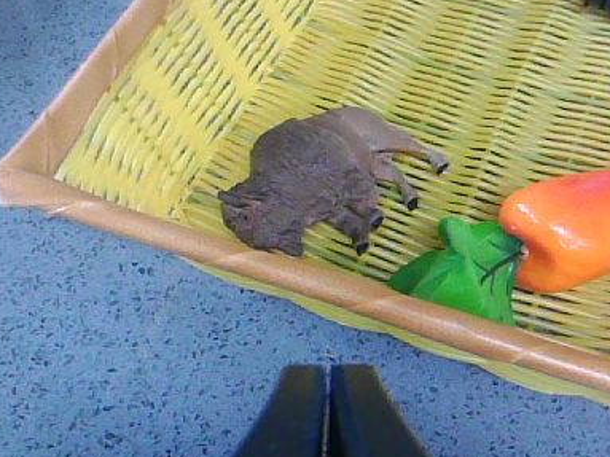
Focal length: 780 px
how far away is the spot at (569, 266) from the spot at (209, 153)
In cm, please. They're about 15 centimeters apart.
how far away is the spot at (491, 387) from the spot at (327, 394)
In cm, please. They're about 20 centimeters apart.
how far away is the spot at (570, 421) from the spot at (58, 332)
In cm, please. They're about 19 centimeters apart.
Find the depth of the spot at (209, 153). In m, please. 0.33 meters, roughly.
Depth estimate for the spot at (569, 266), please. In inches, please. Depth: 11 inches.
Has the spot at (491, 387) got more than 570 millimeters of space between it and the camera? No.
